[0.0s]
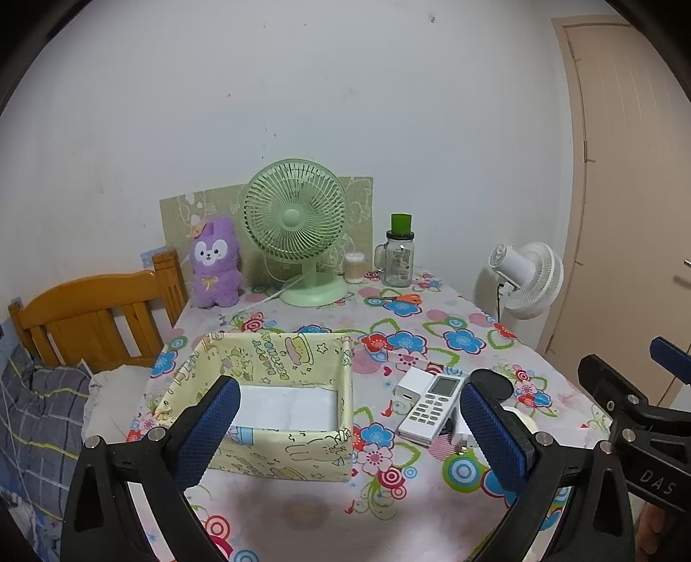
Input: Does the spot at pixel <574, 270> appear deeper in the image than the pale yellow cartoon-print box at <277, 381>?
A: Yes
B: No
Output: A
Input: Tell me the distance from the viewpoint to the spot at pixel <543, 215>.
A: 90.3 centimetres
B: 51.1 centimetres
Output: A
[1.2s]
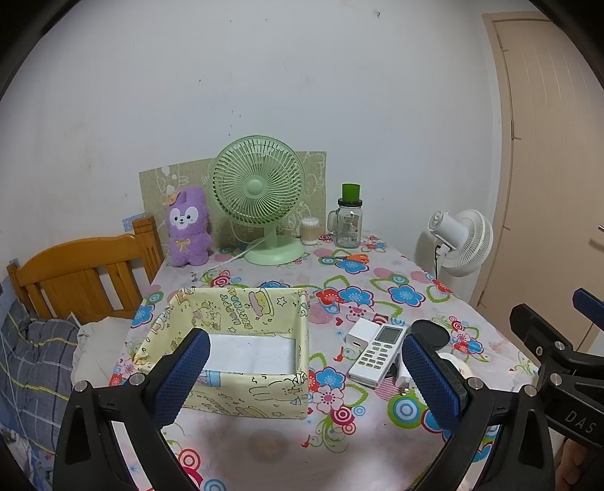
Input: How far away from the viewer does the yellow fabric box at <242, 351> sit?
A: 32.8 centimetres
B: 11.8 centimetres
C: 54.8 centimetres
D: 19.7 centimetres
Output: A
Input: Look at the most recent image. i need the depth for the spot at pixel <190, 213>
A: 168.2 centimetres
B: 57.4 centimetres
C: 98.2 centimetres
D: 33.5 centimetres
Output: B
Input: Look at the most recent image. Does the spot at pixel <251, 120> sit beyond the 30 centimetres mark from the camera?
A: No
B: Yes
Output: B
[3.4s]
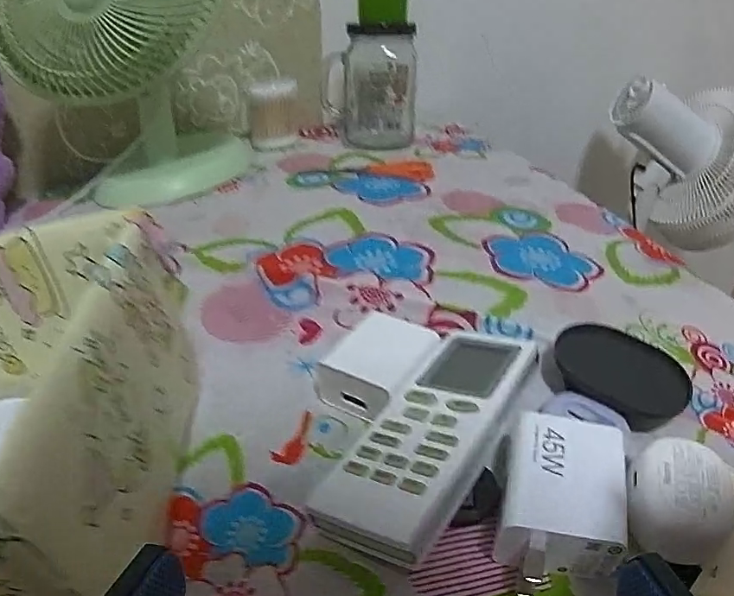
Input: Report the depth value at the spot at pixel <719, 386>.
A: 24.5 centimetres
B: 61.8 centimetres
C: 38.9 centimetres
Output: A
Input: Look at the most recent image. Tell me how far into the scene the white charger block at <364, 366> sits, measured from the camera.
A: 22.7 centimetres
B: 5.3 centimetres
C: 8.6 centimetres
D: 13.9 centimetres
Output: A
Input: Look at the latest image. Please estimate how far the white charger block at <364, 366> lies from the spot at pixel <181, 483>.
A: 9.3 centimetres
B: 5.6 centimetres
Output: A
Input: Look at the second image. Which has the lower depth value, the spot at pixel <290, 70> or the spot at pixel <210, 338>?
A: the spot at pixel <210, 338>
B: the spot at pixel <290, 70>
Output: A
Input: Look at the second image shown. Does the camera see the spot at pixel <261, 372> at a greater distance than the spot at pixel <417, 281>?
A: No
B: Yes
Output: A
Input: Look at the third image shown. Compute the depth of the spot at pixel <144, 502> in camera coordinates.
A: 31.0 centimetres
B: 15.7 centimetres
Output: B
